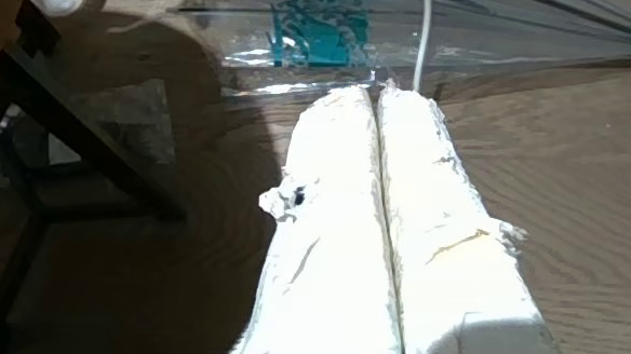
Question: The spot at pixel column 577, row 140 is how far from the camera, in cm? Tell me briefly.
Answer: That's 78.8 centimetres.

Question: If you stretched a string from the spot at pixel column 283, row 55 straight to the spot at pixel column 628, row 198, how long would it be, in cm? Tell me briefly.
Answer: I'd say 41.2 centimetres.

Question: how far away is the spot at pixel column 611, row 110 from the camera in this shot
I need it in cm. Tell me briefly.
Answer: 79.5 centimetres from the camera.

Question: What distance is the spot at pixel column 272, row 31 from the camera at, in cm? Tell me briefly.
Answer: 74.4 centimetres, roughly.

